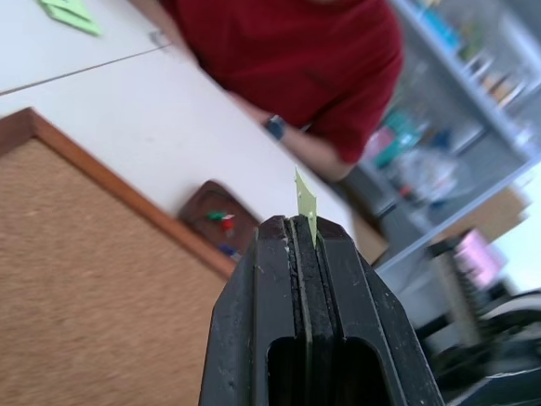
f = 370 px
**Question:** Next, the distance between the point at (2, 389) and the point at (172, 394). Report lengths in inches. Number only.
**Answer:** 2.9

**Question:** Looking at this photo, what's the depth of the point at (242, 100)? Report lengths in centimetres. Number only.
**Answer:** 69.8

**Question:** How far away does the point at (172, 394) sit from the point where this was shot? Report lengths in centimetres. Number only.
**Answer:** 17.7

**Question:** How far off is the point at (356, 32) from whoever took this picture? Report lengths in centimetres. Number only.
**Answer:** 65.6

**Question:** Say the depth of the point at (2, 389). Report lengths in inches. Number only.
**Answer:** 5.1

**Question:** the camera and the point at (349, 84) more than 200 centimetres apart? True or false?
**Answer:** False

